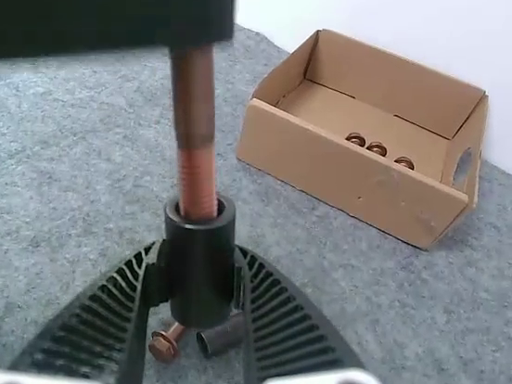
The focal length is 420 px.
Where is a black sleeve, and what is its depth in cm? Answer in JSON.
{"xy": [199, 265], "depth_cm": 11.5}
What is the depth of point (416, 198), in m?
0.33
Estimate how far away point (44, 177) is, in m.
0.35
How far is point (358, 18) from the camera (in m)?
0.49
